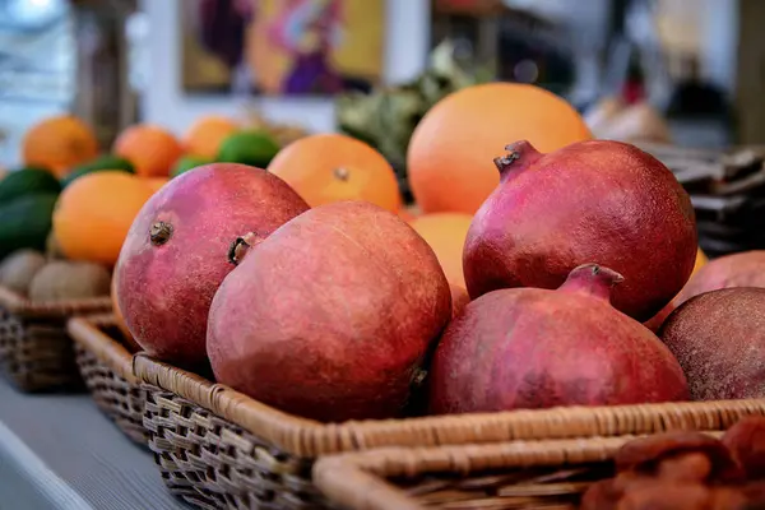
Between the orange at (482, 140) and the brown fruit at (672, 451), the lens is nearest to the brown fruit.
Looking through the camera, the pomegranate crown at (592, 281) is about 591mm away.
